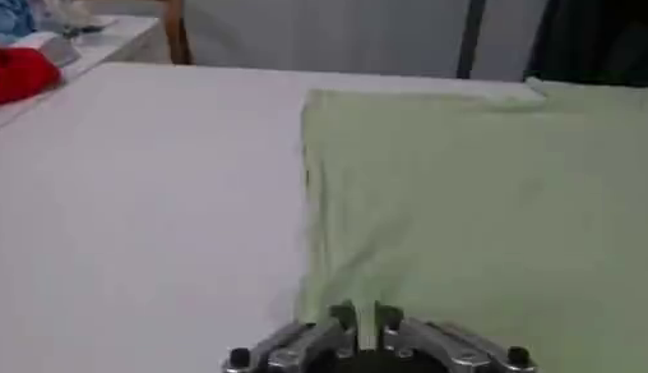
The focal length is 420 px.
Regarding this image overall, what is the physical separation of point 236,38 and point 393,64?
698mm

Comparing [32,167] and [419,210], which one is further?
[32,167]

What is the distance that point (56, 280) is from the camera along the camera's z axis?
0.305m

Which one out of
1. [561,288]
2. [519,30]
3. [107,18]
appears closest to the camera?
[561,288]

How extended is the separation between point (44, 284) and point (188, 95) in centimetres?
34.2

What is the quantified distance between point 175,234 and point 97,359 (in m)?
0.116

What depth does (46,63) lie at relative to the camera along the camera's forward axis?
588mm

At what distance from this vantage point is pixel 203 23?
1867 millimetres

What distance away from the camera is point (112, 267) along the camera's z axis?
1.037ft

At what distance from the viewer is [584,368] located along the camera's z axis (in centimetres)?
24.7

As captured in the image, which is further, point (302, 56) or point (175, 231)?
point (302, 56)

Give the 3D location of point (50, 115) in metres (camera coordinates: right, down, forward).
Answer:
(-0.331, -0.085, 0.526)

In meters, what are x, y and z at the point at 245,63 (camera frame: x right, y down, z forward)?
(-0.351, -0.553, 1.946)

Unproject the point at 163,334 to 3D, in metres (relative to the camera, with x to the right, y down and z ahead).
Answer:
(-0.102, 0.095, 0.268)

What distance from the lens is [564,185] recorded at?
16.31 inches

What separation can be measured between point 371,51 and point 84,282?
1.739 m

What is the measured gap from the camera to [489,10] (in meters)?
1.738

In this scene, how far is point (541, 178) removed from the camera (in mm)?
425

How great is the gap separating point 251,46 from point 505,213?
172.1 cm

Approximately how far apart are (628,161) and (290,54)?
1.622m

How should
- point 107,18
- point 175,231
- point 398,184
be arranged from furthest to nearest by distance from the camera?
point 107,18 > point 398,184 > point 175,231

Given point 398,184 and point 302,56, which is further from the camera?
point 302,56

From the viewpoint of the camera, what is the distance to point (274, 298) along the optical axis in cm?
29.2
